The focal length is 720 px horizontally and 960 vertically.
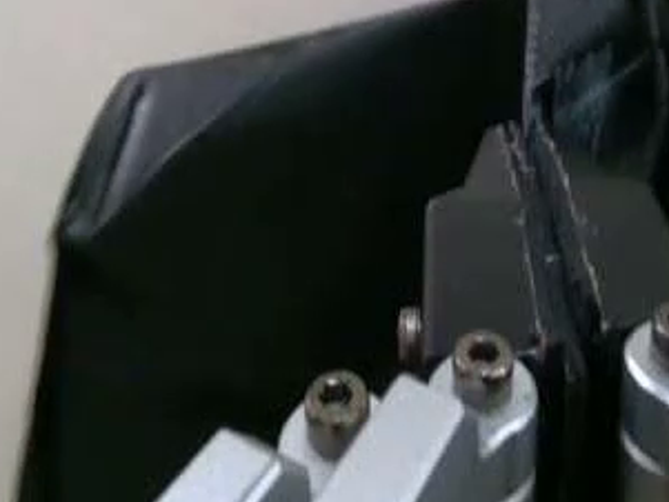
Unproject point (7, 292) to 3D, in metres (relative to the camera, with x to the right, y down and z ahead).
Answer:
(-0.105, 0.009, 0.253)

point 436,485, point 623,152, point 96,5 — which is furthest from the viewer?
point 96,5

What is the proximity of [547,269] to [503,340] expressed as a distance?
2.0cm

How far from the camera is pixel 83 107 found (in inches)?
9.76

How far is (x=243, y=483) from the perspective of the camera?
0.253 ft

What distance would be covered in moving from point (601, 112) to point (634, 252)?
0.044 m

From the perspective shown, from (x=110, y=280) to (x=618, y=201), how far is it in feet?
0.355

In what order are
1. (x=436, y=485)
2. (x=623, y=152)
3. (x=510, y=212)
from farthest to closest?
(x=623, y=152) → (x=510, y=212) → (x=436, y=485)

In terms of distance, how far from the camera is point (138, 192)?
0.163 m

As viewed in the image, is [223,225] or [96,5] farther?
[96,5]

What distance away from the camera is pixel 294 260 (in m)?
0.169

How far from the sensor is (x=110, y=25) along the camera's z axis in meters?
0.246

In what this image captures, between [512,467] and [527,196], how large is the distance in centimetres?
4.5

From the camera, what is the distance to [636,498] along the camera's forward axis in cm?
8.8

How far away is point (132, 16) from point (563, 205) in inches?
6.89

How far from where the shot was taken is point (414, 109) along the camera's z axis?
0.565ft

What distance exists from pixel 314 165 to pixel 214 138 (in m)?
0.022

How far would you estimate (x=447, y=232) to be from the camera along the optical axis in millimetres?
112

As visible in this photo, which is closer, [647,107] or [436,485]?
[436,485]

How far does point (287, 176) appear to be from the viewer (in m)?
0.167

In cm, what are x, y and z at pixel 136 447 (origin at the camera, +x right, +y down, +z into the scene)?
(-4.3, 3.2, 17.2)

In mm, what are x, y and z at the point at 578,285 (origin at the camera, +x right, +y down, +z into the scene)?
(34, 4, 99)

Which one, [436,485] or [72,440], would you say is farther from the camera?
[72,440]
